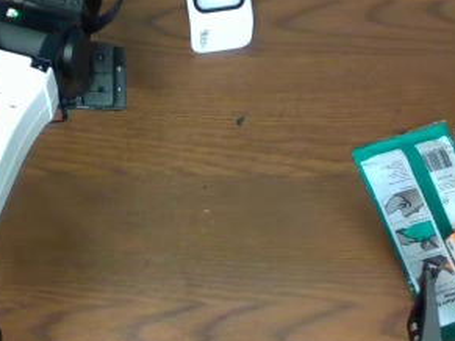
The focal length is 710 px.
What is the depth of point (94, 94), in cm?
72.5
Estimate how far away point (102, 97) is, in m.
0.725
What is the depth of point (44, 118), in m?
0.552
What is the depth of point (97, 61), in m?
0.723
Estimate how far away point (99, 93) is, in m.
0.725
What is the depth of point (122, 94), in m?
0.746
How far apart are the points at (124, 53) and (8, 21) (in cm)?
22.2
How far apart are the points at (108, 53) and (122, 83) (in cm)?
3.6
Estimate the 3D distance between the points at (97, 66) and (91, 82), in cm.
1.7
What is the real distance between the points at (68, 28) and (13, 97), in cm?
7.7
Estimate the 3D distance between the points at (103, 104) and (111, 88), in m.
0.018
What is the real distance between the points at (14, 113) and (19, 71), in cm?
3.5
